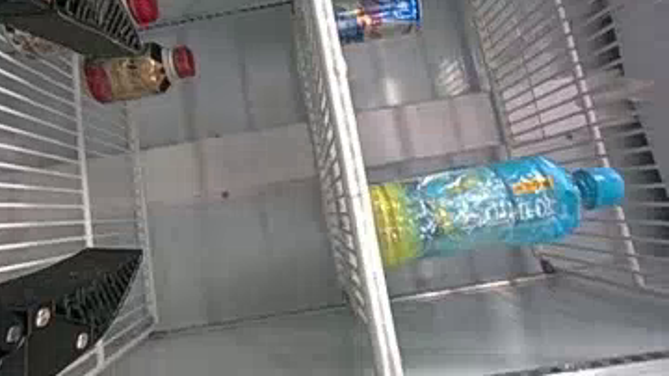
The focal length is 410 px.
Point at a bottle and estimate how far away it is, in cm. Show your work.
Location: (511, 203)
Endpoints: (493, 165), (505, 242)
Apparent size = √((505 - 493)² + (242 - 165)²) = 78 px
True size ≈ 5.9 cm
Distance = focal length · true size / apparent size = 410 · 5.9 / 78 = 31.0 cm
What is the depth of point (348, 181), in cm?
27.0
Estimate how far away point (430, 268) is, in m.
0.595
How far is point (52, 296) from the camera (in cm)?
12.2
